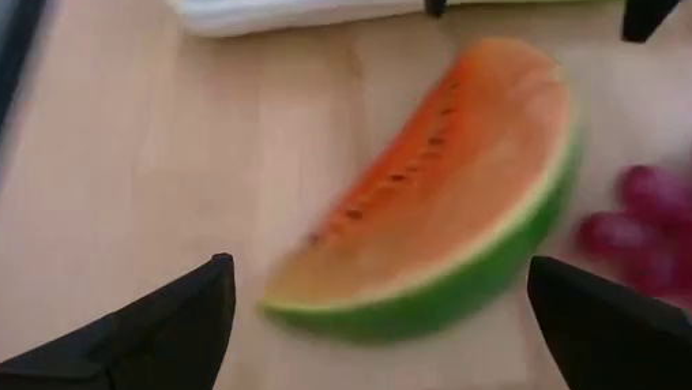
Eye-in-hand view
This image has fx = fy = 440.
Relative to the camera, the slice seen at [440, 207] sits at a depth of 14 centimeters.
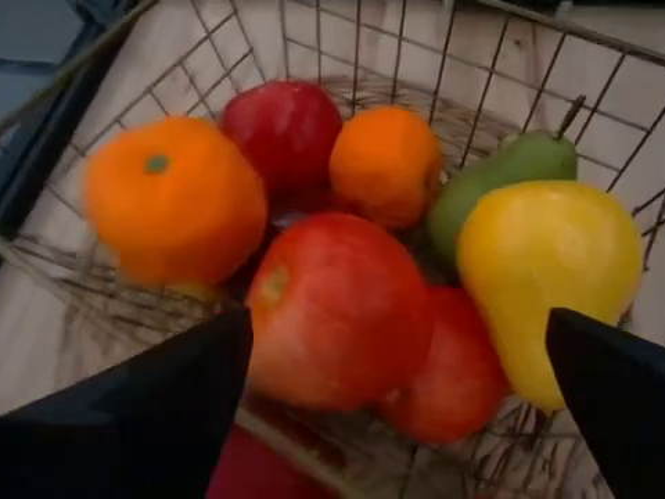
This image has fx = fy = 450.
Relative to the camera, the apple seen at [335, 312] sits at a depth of 15 centimeters.
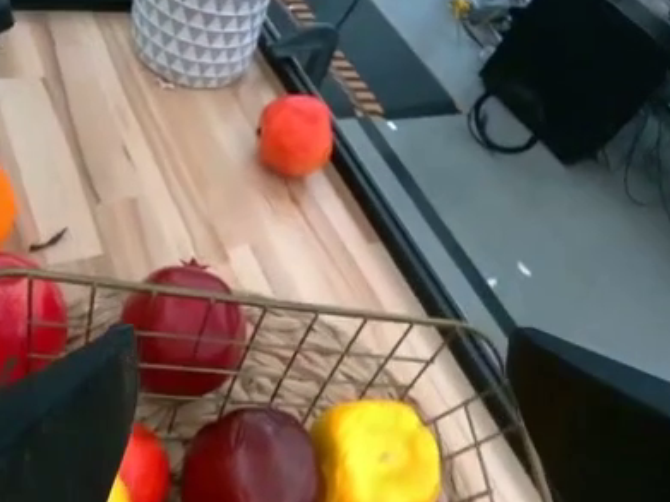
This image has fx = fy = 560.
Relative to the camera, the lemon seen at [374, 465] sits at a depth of 31 centimeters.
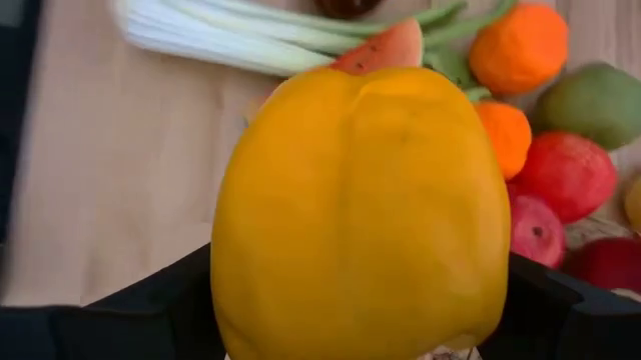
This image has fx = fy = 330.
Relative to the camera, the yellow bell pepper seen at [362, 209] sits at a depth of 6 centimeters.
